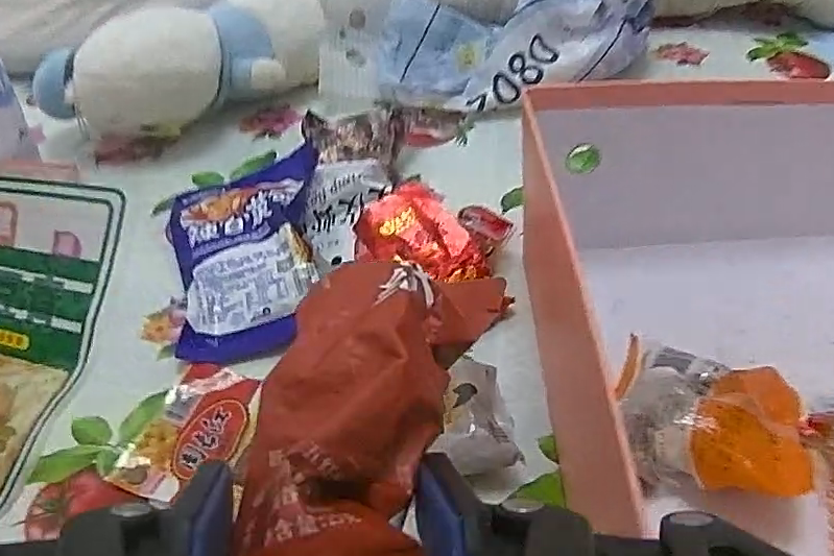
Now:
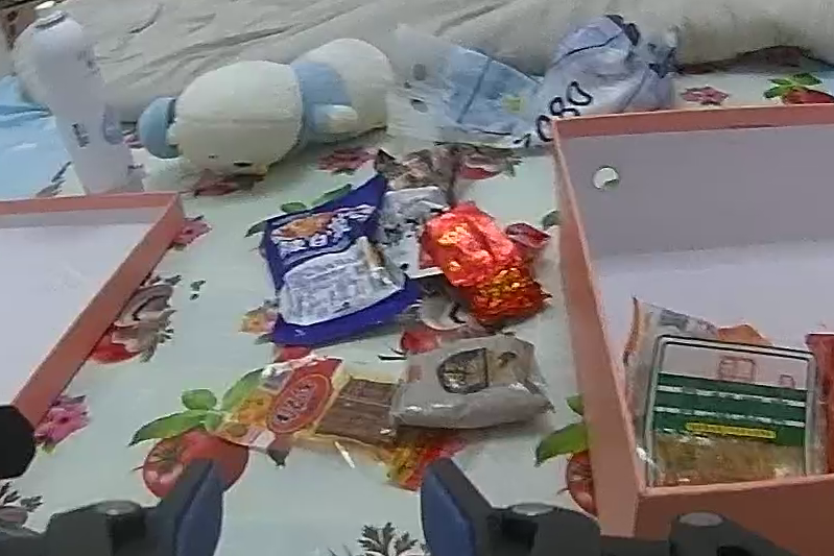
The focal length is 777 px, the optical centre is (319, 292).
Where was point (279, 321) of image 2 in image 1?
[186, 329]
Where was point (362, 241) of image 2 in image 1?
[286, 229]
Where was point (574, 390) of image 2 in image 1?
[546, 427]
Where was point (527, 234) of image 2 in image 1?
[485, 220]
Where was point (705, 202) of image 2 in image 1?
[699, 189]
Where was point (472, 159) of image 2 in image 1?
[417, 123]
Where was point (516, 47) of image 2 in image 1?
out of view
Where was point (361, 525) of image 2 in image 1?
out of view
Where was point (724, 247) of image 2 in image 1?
[717, 241]
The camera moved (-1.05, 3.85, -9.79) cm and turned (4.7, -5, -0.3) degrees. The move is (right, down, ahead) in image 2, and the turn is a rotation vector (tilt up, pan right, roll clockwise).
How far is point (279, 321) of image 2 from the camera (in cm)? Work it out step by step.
In image 1: (186, 329)
Lens distortion: small
With the camera's turn undone = (186, 329) rotated by (-4.7, 5, 0.3) degrees = (254, 392)
Parallax in y = 392 - 321 = 71 px
Pixels from centre = 392 - 292 = 100 px
Depth = (focal length × move down - pixels from centre × move ahead) / parallax = (777 × 3.85 - 100 × (-9.79)) / 71 = (2991.45 - (-979)) / 71 = 3970.45 / 71 = 55.9 cm
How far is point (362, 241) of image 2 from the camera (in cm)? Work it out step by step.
In image 1: (286, 229)
Lens distortion: small
With the camera's turn undone = (286, 229) rotated by (-4.7, 5, 0.3) degrees = (354, 293)
Parallax in y = 293 - 241 = 52 px
Pixels from centre = 293 - 292 = 1 px
Depth = (focal length × move down - pixels from centre × move ahead) / parallax = (777 × 3.85 - 1 × (-9.79)) / 52 = (2991.45 - (-9.79)) / 52 = 3001.24 / 52 = 57.7 cm
